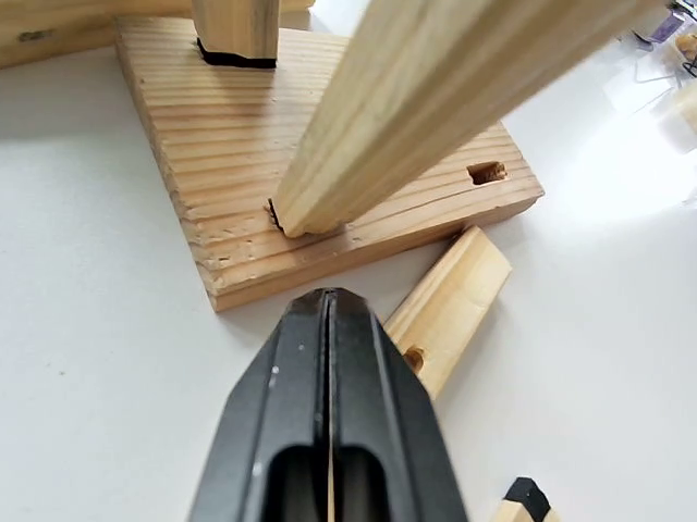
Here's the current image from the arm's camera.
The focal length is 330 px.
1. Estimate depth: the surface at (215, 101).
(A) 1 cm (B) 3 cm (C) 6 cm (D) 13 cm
D
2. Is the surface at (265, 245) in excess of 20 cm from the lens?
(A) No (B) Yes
A
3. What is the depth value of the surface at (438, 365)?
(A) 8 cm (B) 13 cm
B
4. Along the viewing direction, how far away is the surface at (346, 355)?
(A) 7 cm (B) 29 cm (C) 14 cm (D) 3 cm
A
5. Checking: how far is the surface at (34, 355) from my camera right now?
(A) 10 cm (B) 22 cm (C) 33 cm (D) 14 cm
A
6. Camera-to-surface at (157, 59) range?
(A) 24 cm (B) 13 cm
B
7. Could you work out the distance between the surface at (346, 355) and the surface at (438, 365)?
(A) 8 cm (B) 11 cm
A
